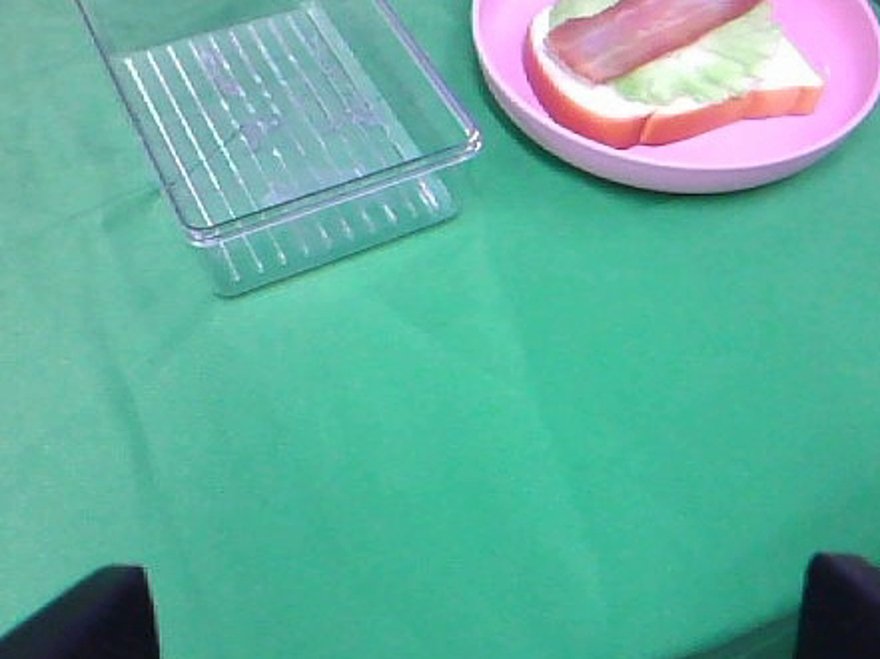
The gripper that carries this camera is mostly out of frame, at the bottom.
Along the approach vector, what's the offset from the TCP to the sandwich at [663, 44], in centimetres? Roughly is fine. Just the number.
42
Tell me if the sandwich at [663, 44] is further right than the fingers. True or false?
True
